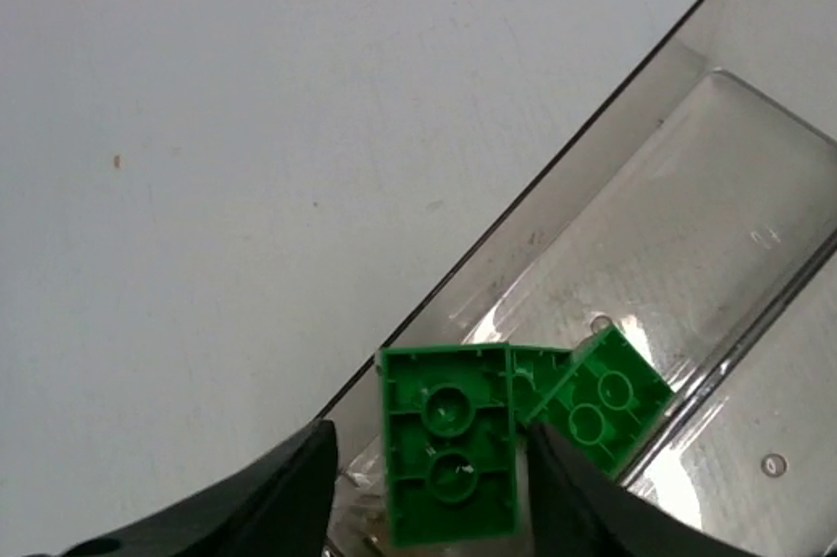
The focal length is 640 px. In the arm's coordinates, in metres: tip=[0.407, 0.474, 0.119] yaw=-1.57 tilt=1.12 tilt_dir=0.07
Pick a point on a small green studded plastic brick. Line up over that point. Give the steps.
Small green studded plastic brick: at (445, 393)
Where the gripper would land: (439, 443)
Offset right in the picture ≈ 0.001 m
Offset up in the picture ≈ 0.013 m
Picture right, in the arm's axes = (cos(yaw), sin(yaw)) = (cos(-1.57), sin(-1.57)) = (0.001, -1.000)
Picture up, in the arm's axes = (-sin(yaw), cos(yaw)) = (1.000, 0.001)
Move = offset right * picture right + offset up * picture up = 0.001 * (0.001, -1.000) + 0.013 * (1.000, 0.001) = (0.013, -0.001) m
Target = tip + move = (0.407, 0.474) + (0.013, -0.001) = (0.420, 0.473) m
Distance to move = sqrt(0.013^2 + (-0.001)^2) = 0.013 m
Lined up before the move (within 0.02 m)? 0.013 < 0.02, so yes
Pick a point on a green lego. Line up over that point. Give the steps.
Green lego: at (538, 368)
Where the gripper would land: (439, 443)
Offset right in the picture ≈ 0.025 m
Offset up in the picture ≈ 0.031 m
Picture right, in the arm's axes = (cos(yaw), sin(yaw)) = (cos(-1.57), sin(-1.57)) = (0.001, -1.000)
Picture up, in the arm's axes = (-sin(yaw), cos(yaw)) = (1.000, 0.001)
Move = offset right * picture right + offset up * picture up = 0.025 * (0.001, -1.000) + 0.031 * (1.000, 0.001) = (0.031, -0.025) m
Target = tip + move = (0.407, 0.474) + (0.031, -0.025) = (0.438, 0.449) m
Distance to move = sqrt(0.031^2 + (-0.025)^2) = 0.040 m
Lined up before the move (within 0.02 m)? 0.040 >= 0.02, so no
